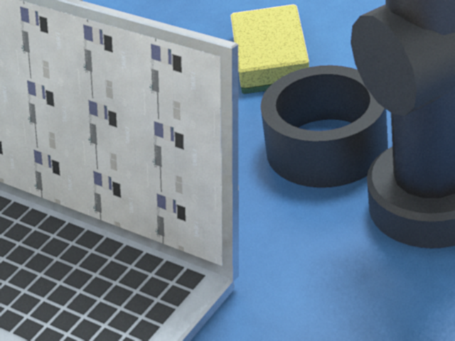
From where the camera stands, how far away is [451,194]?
92.1 cm

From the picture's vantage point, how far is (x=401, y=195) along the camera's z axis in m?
0.928

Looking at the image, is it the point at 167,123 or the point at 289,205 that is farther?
the point at 289,205

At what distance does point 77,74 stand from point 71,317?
176 mm

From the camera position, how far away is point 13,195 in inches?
39.96

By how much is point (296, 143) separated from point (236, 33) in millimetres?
194

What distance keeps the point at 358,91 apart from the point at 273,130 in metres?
0.089

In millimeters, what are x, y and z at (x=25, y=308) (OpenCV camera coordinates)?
(-146, 100, 911)

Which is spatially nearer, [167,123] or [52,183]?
[167,123]

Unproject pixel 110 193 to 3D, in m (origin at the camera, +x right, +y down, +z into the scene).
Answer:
(-0.088, 0.017, 0.946)

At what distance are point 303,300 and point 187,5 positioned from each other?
42.5 centimetres

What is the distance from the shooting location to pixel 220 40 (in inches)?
32.60

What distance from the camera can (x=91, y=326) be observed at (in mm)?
890

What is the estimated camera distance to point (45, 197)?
0.992m

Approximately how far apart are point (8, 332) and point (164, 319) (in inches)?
4.46

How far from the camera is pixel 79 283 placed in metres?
0.925

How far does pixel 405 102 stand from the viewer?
2.782 ft

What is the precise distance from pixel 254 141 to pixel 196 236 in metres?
0.165

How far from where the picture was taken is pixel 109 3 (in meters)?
1.251

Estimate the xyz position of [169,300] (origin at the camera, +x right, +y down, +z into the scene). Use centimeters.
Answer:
(-4.2, 9.4, 90.0)
